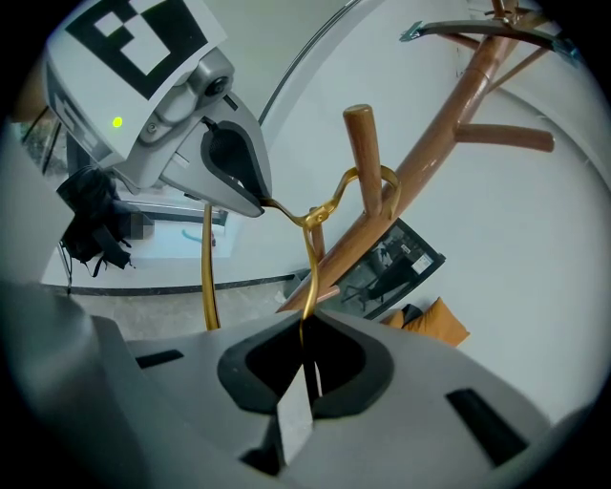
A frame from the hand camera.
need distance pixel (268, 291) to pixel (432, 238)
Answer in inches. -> My estimate is 54.8 in.
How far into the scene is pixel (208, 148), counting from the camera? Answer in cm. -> 8.4 cm from the camera.
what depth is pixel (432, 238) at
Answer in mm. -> I'd estimate 887 mm.
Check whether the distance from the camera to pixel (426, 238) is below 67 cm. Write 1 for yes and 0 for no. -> 0
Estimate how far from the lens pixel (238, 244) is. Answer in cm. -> Approximately 76.0 cm.
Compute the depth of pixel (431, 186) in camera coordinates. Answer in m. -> Its depth is about 0.882 m.
